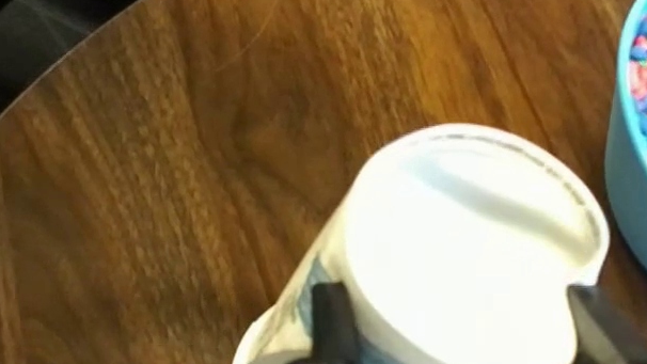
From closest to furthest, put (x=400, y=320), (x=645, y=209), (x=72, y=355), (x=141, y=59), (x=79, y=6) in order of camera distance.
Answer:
(x=400, y=320)
(x=72, y=355)
(x=645, y=209)
(x=141, y=59)
(x=79, y=6)

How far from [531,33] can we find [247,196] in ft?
0.53

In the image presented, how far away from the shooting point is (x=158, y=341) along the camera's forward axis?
268 millimetres

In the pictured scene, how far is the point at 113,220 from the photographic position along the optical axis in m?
0.29

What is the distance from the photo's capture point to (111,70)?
1.042 feet

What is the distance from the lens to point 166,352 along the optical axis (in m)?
0.27

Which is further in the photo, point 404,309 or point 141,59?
point 141,59

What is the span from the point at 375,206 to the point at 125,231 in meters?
0.15

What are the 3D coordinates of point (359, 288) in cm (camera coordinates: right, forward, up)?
(0.7, 15.2, -2.1)

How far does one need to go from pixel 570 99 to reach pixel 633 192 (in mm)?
81

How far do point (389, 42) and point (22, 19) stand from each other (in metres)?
1.37

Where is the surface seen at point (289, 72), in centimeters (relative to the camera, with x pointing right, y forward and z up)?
(-1.4, 33.5, 4.6)

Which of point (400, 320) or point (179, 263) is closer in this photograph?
point (400, 320)

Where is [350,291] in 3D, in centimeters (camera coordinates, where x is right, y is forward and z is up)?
(0.5, 15.4, -2.2)

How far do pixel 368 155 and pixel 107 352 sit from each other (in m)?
0.13

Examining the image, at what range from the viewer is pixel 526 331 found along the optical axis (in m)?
0.15

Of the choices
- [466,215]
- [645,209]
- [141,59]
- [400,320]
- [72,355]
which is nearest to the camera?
[400,320]

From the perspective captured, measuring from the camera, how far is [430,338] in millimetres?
147

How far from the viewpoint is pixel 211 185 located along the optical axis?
30.1cm

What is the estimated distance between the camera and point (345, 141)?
1.061 ft

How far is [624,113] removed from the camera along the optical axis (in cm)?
27.6

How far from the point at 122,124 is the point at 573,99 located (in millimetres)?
198

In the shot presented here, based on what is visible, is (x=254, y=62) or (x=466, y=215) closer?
(x=466, y=215)
